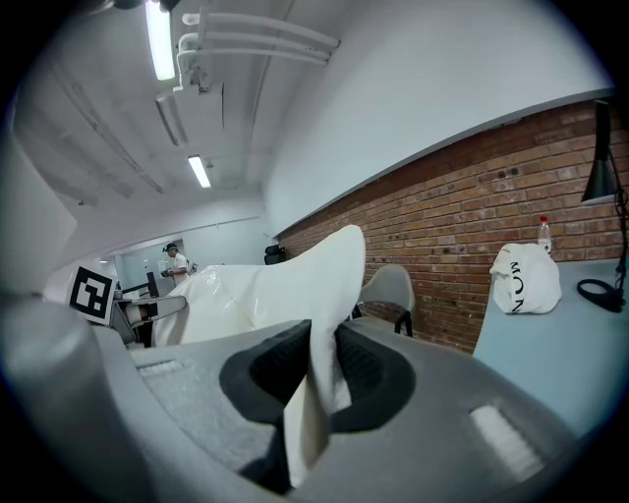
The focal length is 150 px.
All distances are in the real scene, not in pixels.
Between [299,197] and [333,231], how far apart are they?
2.455ft

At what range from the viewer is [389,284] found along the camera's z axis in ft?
3.168

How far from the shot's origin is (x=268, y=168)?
3.105 meters

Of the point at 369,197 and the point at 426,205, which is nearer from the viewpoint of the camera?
the point at 426,205

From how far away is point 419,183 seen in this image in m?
0.797

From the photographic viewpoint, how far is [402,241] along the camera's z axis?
100.9 centimetres

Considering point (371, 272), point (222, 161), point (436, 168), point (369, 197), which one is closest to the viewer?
point (436, 168)

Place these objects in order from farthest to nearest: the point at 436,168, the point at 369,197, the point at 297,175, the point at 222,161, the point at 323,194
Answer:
the point at 222,161
the point at 297,175
the point at 323,194
the point at 369,197
the point at 436,168

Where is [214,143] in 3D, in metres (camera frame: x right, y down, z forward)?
(-1.820, -1.870, 2.038)

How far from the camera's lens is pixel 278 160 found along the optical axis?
2.461 meters

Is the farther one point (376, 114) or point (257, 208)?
point (257, 208)

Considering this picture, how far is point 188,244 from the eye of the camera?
328.4cm

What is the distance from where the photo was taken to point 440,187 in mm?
685

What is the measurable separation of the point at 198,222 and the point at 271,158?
2645mm

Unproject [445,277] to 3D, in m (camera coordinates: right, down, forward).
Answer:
(0.826, 0.189, 0.765)

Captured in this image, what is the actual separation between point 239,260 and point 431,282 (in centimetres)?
425.3

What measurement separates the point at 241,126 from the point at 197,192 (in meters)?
2.616

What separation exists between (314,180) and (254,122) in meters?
1.614

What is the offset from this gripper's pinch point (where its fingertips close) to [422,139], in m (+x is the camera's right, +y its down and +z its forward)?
(0.570, -0.629, 0.481)

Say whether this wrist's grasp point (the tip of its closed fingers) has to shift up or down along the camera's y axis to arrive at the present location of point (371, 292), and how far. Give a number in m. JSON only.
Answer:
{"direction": "down", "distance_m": 0.283}

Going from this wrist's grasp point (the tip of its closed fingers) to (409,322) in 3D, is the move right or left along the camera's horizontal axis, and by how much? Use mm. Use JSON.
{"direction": "right", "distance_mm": 500}

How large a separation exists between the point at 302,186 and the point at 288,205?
0.690 meters

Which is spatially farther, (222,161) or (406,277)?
(222,161)

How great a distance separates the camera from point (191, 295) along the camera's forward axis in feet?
0.673

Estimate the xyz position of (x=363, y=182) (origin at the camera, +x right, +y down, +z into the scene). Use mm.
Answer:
(357, -502, 1052)

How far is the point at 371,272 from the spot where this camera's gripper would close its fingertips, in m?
1.374

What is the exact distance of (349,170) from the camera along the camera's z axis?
1.123m
